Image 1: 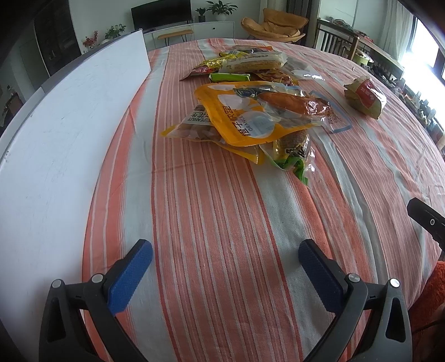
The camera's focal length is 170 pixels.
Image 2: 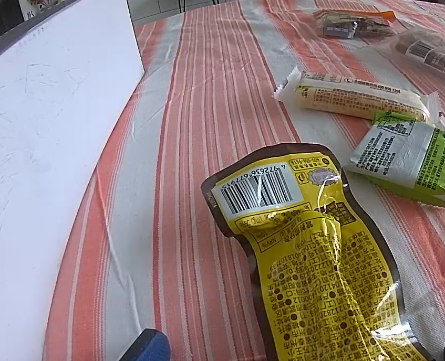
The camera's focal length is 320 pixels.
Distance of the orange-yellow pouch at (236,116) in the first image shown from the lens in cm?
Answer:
14 cm
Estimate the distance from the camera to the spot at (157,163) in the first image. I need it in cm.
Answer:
15 cm
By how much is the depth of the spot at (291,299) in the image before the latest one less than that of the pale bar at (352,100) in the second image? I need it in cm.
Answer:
10 cm
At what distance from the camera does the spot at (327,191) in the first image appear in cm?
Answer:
13 cm
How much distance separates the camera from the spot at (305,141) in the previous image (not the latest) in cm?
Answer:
13 cm
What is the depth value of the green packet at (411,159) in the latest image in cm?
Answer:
14 cm
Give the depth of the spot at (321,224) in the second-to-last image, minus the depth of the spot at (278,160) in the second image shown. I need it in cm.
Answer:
-3 cm
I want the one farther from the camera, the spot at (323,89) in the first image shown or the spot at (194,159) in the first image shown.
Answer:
the spot at (323,89) in the first image shown
